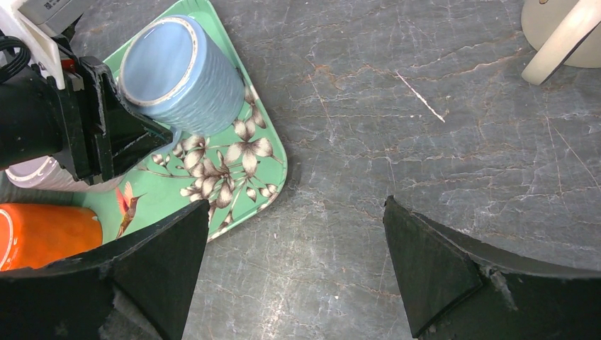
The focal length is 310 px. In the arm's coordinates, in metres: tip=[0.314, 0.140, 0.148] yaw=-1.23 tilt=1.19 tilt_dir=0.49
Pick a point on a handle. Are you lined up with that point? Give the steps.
Handle: pixel (581, 20)
Spot straight below the gripper: (348, 229)
Offset right in the picture ≈ 0.152 m
Offset up in the picture ≈ 0.102 m
Picture right, in the arm's axes = (cos(yaw), sin(yaw)) = (cos(-1.23), sin(-1.23)) = (0.334, -0.942)
Picture up, in the arm's axes = (-sin(yaw), cos(yaw)) = (0.942, 0.334)
Move = offset right * picture right + offset up * picture up = 0.152 * (0.334, -0.942) + 0.102 * (0.942, 0.334) = (0.147, -0.109) m
Target = tip + move = (0.314, 0.140) + (0.147, -0.109) = (0.461, 0.031) m
Length of the move = sqrt(0.147^2 + (-0.109)^2) = 0.183 m
Lined up (within 0.02 m)? 0.183 >= 0.02, so no
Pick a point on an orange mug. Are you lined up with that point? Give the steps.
Orange mug: pixel (49, 233)
Spot straight below the gripper: (348, 229)
Offset right in the picture ≈ -0.304 m
Offset up in the picture ≈ -0.002 m
Picture right, in the arm's axes = (cos(yaw), sin(yaw)) = (cos(-1.23), sin(-1.23)) = (0.334, -0.942)
Picture up, in the arm's axes = (-sin(yaw), cos(yaw)) = (0.942, 0.334)
Move = offset right * picture right + offset up * picture up = -0.304 * (0.334, -0.942) + (-0.002) * (0.942, 0.334) = (-0.103, 0.286) m
Target = tip + move = (0.314, 0.140) + (-0.103, 0.286) = (0.211, 0.426) m
Length of the move = sqrt((-0.103)^2 + 0.286^2) = 0.304 m
Lined up (within 0.02 m)? 0.304 >= 0.02, so no
